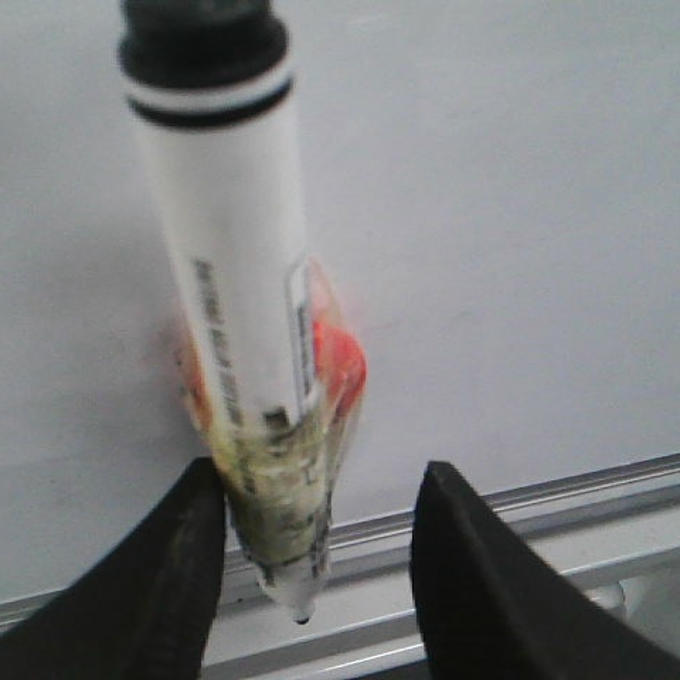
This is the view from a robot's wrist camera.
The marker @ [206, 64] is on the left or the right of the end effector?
To center on the marker @ [206, 64], the arm must translate left.
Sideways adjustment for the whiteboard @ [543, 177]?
The lateral move that lines the hand up with the whiteboard @ [543, 177] is 35 mm right.
